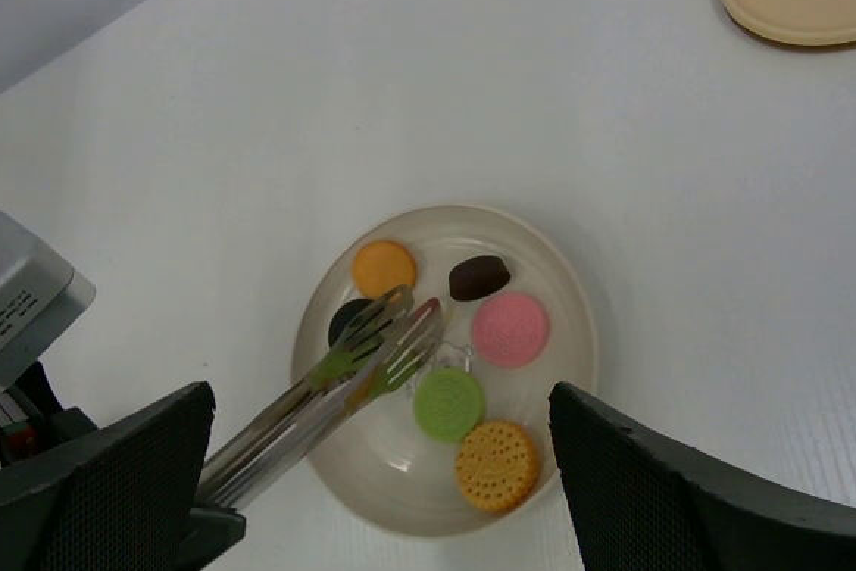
Q: how far to the pink disc at (511, 323) from the fingertips
No need to be exact.
A: Approximately 0.20 m.
Q: What's the straight-line gap from fingertip to the orange disc at (383, 264)? No need to be exact.
A: Approximately 0.23 m.
Q: Given the gripper's current pointing direction, how far ahead of the fingertips is the pale plate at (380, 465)? No need to be exact.
A: Approximately 0.08 m.
Q: Compute the distance along the gripper's forward axis from the finger tips to the dotted biscuit at (497, 458). No need to be exact.
A: Approximately 0.06 m.
Q: How big is the sideways gap from the hand to the dotted biscuit at (497, 458), and which way? No need to be exact.
A: Right: 0.06 m.
